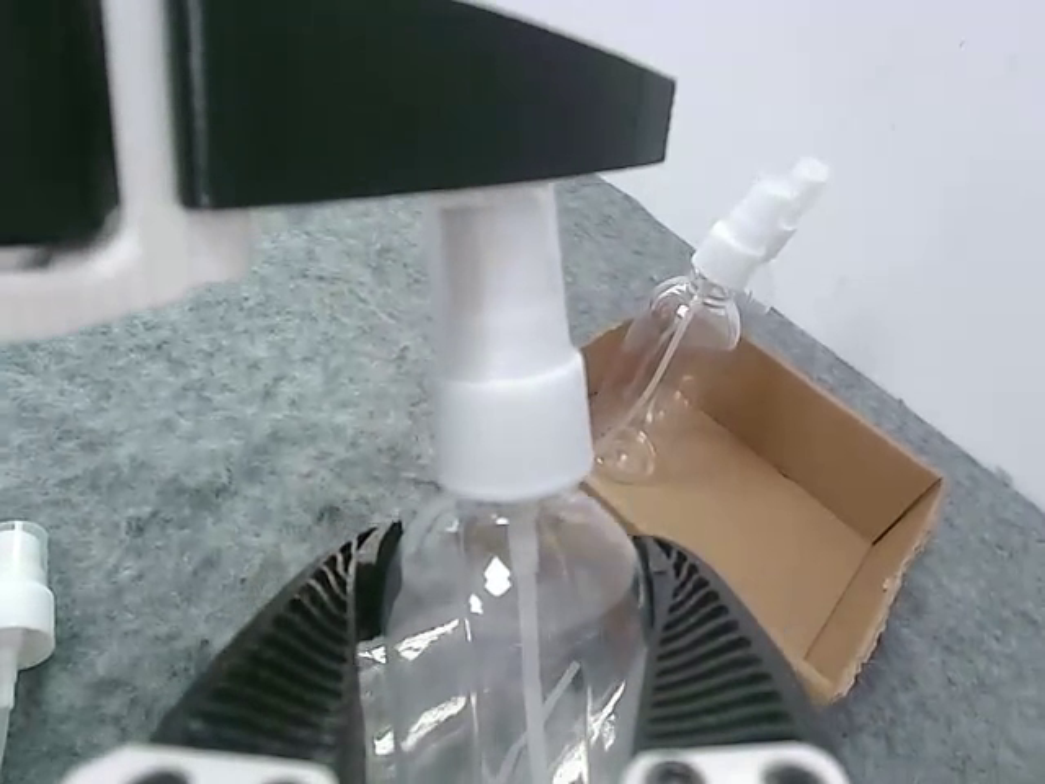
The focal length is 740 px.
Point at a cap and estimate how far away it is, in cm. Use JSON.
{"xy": [513, 428], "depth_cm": 8.8}
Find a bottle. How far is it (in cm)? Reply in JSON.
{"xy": [691, 317], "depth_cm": 30.4}
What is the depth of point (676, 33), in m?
0.495
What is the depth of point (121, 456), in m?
0.284
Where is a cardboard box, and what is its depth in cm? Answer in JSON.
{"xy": [810, 513], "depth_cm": 35.7}
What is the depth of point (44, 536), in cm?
25.1
